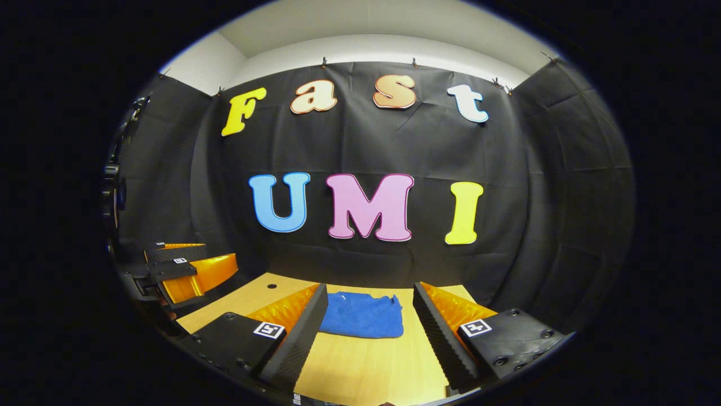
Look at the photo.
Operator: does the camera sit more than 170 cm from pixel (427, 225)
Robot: no
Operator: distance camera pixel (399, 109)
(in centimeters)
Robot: 68.1 cm
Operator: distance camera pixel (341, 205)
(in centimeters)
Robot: 76.7 cm
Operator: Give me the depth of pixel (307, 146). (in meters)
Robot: 0.756 m
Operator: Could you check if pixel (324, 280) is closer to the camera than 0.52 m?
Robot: no
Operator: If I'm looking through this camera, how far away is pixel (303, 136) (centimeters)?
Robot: 75.1 cm
